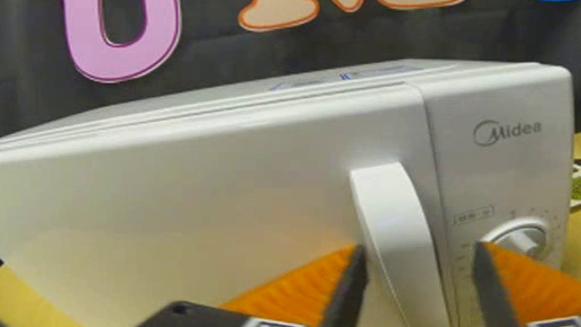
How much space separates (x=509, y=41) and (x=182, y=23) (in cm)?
54.8

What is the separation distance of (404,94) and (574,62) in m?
0.59

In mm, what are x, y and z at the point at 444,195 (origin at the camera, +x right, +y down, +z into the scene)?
(66, 17, 145)

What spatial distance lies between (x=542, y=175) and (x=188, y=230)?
0.17m

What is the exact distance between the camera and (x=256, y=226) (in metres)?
0.16

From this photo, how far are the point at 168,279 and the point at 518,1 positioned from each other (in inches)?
25.34

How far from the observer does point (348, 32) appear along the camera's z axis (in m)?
0.51

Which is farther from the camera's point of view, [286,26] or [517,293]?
[286,26]

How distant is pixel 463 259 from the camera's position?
0.518 ft

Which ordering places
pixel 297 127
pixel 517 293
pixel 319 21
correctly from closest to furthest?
pixel 517 293, pixel 297 127, pixel 319 21

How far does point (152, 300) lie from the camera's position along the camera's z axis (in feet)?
0.64

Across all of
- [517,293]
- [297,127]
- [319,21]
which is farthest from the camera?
[319,21]

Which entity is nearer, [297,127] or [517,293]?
[517,293]

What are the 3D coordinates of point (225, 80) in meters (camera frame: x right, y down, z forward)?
(-0.108, -0.141, 0.550)

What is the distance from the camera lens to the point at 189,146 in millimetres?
151

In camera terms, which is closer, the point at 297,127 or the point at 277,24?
the point at 297,127

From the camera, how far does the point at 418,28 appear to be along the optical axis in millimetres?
491

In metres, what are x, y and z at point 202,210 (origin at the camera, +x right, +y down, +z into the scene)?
(-0.042, 0.025, 0.162)

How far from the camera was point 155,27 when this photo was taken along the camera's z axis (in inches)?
20.72

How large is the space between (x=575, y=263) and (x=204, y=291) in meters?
0.30

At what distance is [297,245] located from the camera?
0.16 metres

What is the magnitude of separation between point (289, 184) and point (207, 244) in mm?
57

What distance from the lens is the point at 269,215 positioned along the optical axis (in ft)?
0.52
